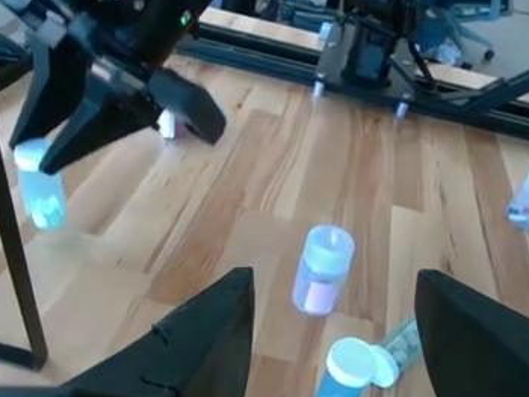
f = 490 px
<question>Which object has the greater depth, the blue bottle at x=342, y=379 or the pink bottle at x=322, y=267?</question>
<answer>The pink bottle, by depth.</answer>
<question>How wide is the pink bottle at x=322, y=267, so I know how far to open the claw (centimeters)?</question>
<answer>I'd say 3.4 cm.</answer>
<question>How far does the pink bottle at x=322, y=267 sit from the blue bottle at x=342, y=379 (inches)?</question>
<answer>Around 3.4 in.</answer>
